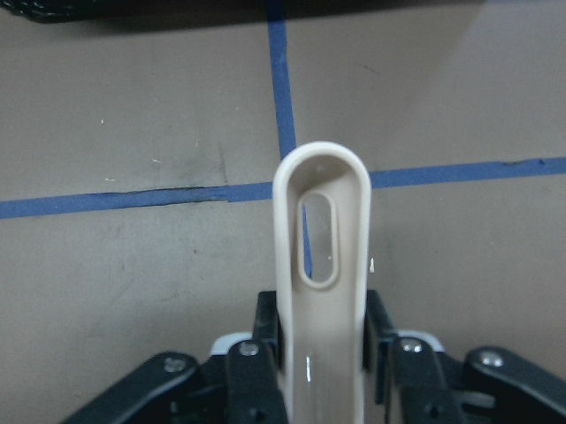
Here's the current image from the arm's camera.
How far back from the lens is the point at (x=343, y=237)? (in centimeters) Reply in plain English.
14.9 cm from the camera.
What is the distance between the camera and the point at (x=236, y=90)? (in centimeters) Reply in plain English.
Roughly 24.6 cm.
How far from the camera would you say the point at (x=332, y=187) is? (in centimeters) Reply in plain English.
Its depth is about 14.8 cm.
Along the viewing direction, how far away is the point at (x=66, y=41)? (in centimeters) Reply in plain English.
Close to 25.1 cm.
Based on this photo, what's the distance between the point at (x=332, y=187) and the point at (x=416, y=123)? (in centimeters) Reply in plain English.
About 12.0 cm apart.
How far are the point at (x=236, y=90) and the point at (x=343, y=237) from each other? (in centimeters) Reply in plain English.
I get 13.6 cm.
